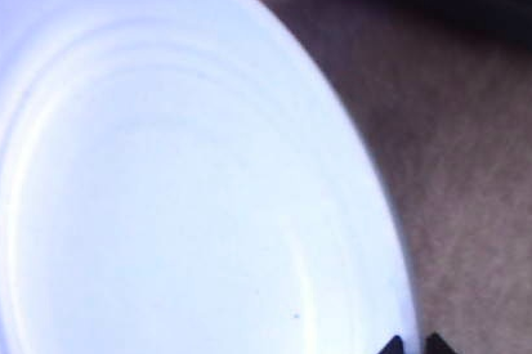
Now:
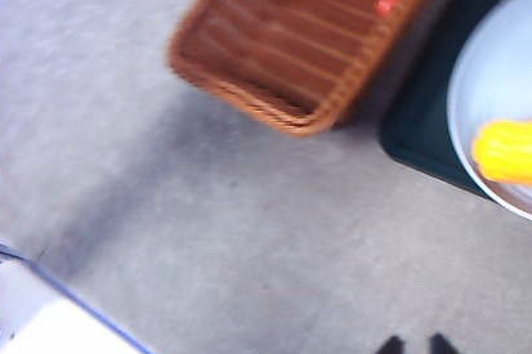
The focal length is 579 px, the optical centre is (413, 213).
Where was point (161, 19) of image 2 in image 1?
out of view
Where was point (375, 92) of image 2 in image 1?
out of view
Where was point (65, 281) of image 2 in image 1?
out of view
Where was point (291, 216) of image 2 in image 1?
hidden
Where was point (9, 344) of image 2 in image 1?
out of view
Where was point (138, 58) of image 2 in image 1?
out of view
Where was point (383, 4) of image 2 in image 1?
out of view
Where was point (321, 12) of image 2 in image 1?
out of view
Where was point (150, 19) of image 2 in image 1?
out of view
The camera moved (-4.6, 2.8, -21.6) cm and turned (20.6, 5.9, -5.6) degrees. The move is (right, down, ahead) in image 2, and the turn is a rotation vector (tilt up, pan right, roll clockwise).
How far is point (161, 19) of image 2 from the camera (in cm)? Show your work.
In image 1: out of view, so can't triangulate
Estimated depth ~ 61.2 cm
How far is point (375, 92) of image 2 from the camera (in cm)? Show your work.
In image 1: out of view, so can't triangulate
Estimated depth ~ 48.7 cm
